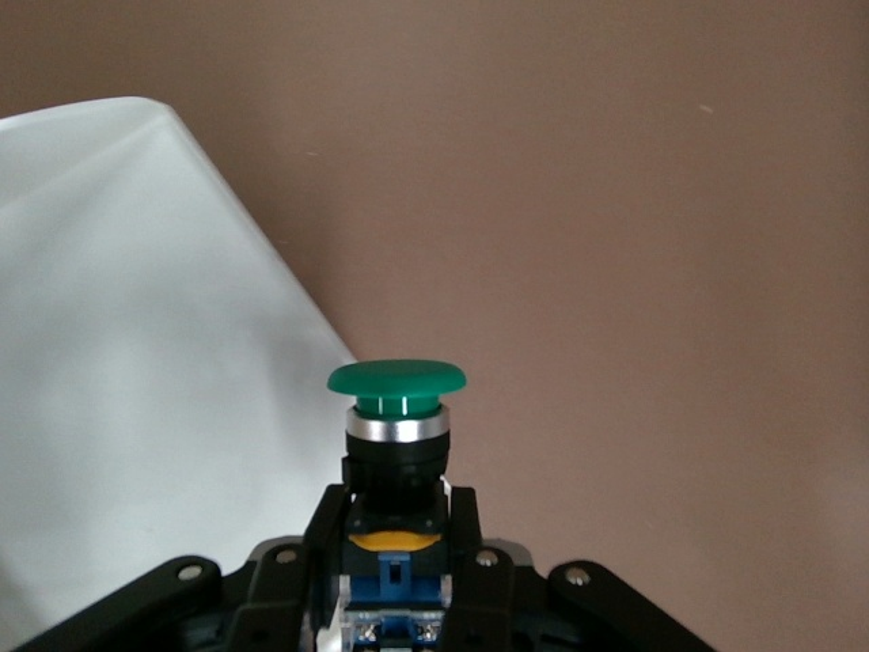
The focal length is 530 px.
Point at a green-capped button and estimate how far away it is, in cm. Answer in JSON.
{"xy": [390, 387], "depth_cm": 13.7}
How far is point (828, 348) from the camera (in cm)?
41.5
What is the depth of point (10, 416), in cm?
24.8
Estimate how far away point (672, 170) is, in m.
0.394
